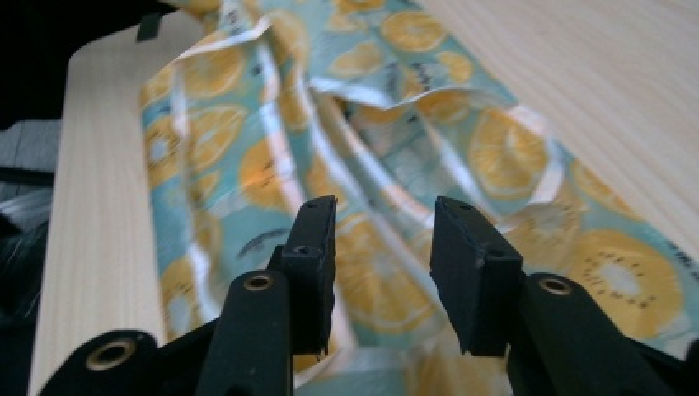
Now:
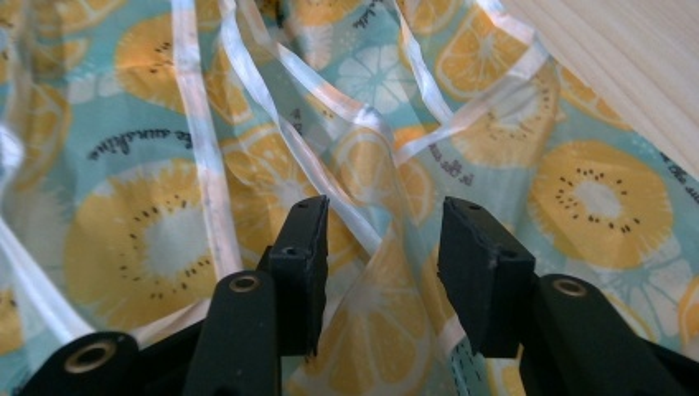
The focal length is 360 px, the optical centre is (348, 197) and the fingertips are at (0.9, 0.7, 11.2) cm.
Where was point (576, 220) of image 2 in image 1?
[601, 295]
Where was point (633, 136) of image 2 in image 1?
[645, 226]
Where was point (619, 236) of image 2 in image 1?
[638, 311]
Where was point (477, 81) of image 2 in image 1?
[506, 177]
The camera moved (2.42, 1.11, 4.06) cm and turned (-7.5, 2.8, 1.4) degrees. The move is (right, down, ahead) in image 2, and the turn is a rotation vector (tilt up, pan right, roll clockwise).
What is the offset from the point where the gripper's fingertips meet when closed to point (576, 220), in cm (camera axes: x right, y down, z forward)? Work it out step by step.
Same point in image 1: (601, 295)
Lens distortion: small
Corrected for the turn = (601, 295) rotated by (7.5, -2.8, -1.4) degrees = (571, 238)
Shift in y = 238 - 220 = 18 px
Pixels from centre = 238 - 197 = 41 px
Depth = (focal length * move down - pixels from centre * move ahead) / shift = (360 * 1.11 - 41 * 4.06) / 18 = (399.6 - 166.46) / 18 = 233.14 / 18 = 13.0 cm
Right of the camera = (x - centre x) * depth / focal length = (576 - 348) * 13.0 / 360 = 8.2 cm
Down from the camera = (y - centre y) * depth / focal length = (220 - 197) * 13.0 / 360 = 0.8 cm
From the fingertips = (right, down, depth) - fingertips = (8.2, 0.8, 13.0) - (0.9, 0.7, 11.2) = (7.3, 0.1, 1.8) cm
Between the fingers? no
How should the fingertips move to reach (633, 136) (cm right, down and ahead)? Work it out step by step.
Same point in image 1: (645, 226)
Lens distortion: small
Corrected for the turn = (645, 226) rotated by (7.5, -2.8, -1.4) degrees = (616, 172)
Shift in y = 172 - 136 = 36 px
Pixels from centre = 172 - 197 = -25 px
Depth = (focal length * move down - pixels from centre * move ahead) / shift = (360 * 1.11 - (-25) * 4.06) / 36 = (399.6 - (-101.5)) / 36 = 501.1 / 36 = 13.9 cm
Right of the camera = (x - centre x) * depth / focal length = (633 - 348) * 13.9 / 360 = 11.0 cm
Down from the camera = (y - centre y) * depth / focal length = (136 - 197) * 13.9 / 360 = -2.4 cm
From the fingertips = (right, down, depth) - fingertips = (11.0, -2.4, 13.9) - (0.9, 0.7, 11.2) = (10.1, -3.1, 2.7) cm
Between the fingers? no
